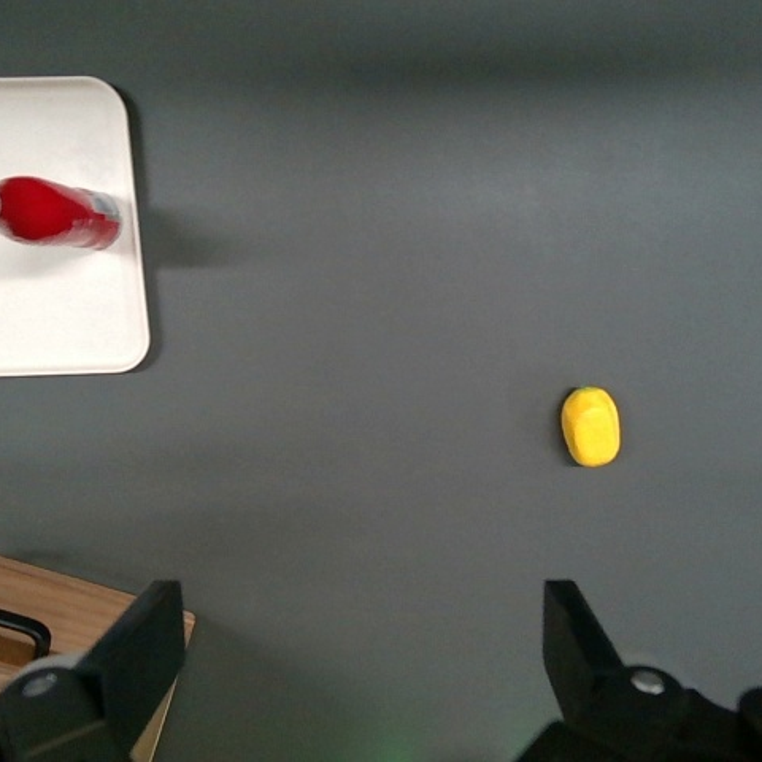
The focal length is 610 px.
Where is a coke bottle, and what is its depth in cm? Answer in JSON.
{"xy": [32, 210], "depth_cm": 43.6}
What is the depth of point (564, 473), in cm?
63.2
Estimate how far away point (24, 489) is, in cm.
61.5
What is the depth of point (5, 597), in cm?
57.9
